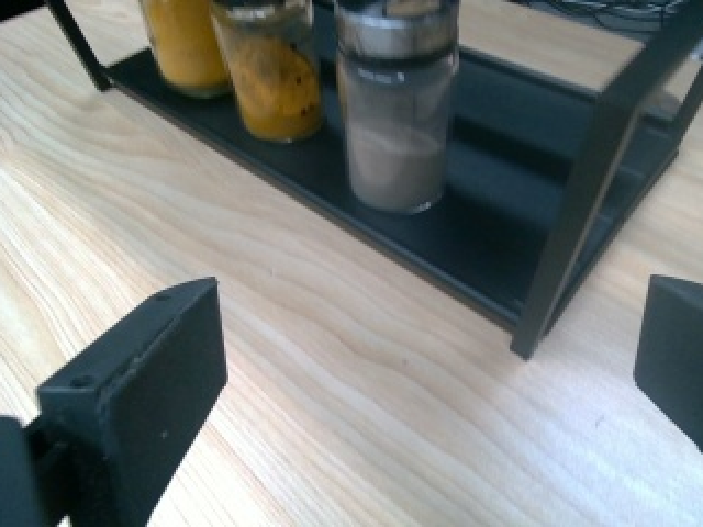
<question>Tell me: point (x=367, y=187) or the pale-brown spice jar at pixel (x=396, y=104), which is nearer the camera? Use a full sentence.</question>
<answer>In the comparison between point (x=367, y=187) and the pale-brown spice jar at pixel (x=396, y=104), the closer to the camera is the pale-brown spice jar at pixel (x=396, y=104).</answer>
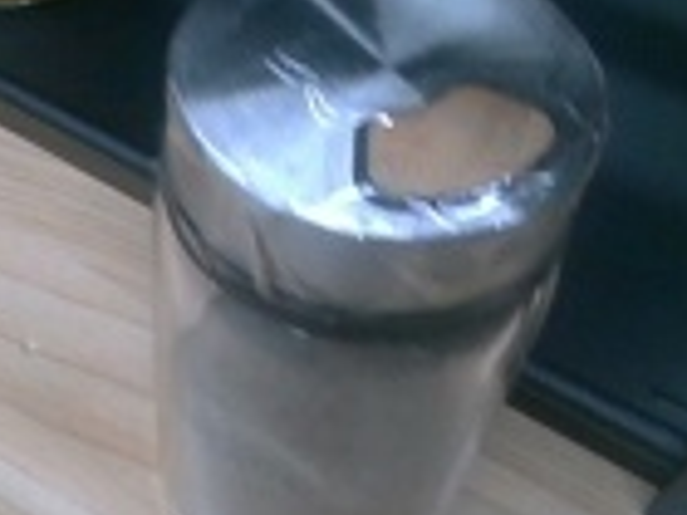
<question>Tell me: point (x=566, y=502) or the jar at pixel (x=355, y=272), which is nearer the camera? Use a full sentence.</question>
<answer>In the comparison between point (x=566, y=502) and the jar at pixel (x=355, y=272), the closer to the camera is the jar at pixel (x=355, y=272).</answer>
